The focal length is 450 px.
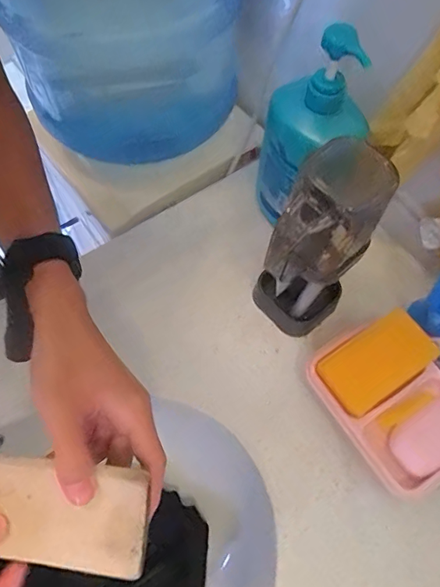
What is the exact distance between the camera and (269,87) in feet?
1.957

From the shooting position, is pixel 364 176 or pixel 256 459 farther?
pixel 256 459

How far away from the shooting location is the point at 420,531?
16.63 inches

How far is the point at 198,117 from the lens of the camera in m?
0.553

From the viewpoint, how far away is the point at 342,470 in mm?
443

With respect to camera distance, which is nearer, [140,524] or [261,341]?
[140,524]

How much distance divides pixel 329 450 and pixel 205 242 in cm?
27.6

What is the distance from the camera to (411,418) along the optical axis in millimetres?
452

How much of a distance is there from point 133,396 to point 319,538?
24.4 centimetres

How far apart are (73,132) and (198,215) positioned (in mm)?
176

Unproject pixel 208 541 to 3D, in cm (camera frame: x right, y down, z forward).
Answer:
(-1.4, 30.0, 54.8)

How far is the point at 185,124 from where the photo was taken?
553mm

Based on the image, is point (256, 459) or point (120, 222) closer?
point (256, 459)

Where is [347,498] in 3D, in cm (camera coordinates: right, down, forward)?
(12.2, 19.6, 43.4)

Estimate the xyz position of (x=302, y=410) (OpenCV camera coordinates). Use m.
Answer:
(0.085, 0.121, 0.468)

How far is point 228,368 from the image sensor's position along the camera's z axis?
50.2cm

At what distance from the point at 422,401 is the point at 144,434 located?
29.2cm

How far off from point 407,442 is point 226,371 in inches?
7.65

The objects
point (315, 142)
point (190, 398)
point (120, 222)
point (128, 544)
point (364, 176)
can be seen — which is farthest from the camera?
point (120, 222)

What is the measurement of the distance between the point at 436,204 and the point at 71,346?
0.380 meters

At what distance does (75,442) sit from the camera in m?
0.282

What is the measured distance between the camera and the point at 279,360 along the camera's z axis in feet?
1.609

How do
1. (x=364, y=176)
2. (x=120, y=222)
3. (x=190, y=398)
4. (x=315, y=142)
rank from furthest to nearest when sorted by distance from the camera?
(x=120, y=222) → (x=190, y=398) → (x=315, y=142) → (x=364, y=176)
